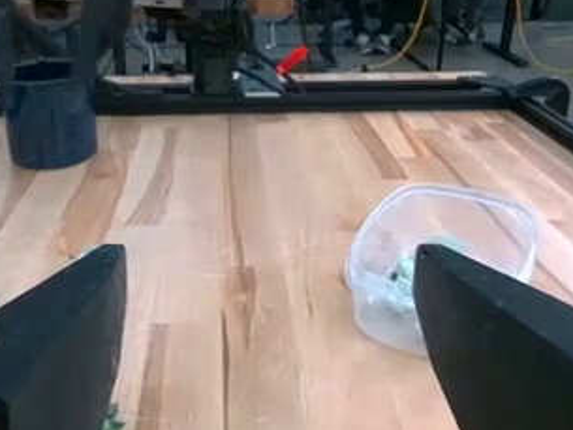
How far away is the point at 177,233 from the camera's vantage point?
47.9 centimetres

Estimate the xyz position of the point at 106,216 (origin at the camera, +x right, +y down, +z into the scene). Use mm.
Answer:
(-150, 1, 497)

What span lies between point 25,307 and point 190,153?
0.562 m

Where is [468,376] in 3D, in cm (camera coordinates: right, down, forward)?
(2.6, 2.3, 9.4)

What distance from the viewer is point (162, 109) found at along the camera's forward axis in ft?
2.394

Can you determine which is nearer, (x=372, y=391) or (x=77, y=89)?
(x=372, y=391)

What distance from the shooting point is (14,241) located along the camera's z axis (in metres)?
0.457

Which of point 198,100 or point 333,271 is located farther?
point 198,100

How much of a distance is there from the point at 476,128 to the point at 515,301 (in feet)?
2.175

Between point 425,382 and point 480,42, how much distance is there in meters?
4.189

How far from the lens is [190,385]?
0.333 metres

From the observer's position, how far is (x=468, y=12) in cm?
381.7

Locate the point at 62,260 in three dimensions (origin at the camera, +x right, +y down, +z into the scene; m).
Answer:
(-0.163, 0.033, 0.435)

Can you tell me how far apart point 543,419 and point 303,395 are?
26.3 centimetres

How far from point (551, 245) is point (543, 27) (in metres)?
4.632

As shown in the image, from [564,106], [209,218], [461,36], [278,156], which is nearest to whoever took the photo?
[209,218]

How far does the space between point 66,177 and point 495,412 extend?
0.534 meters

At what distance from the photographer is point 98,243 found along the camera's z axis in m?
0.459

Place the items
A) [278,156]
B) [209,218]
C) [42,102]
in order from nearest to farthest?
[209,218]
[42,102]
[278,156]

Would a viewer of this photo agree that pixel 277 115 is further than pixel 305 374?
Yes

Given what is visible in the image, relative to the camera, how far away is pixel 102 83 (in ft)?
2.408

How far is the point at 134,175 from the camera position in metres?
0.572

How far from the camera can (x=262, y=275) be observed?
432mm
